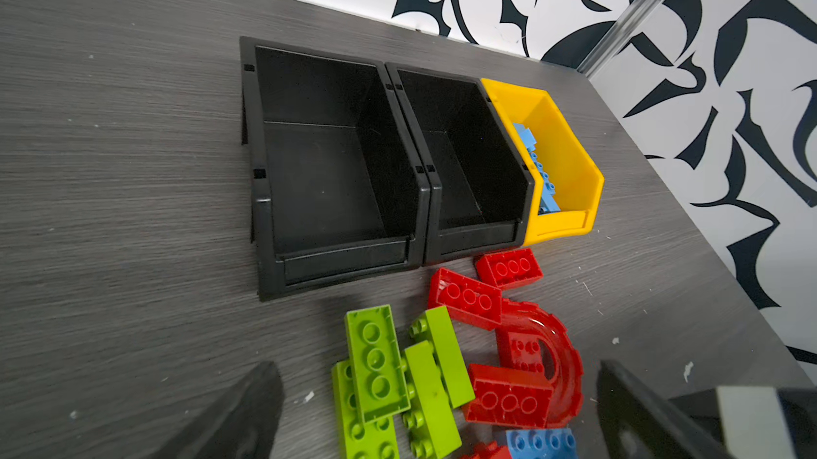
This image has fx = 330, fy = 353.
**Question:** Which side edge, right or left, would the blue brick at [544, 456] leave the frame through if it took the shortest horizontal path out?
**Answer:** Right

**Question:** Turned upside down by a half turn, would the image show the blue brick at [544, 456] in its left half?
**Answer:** Yes

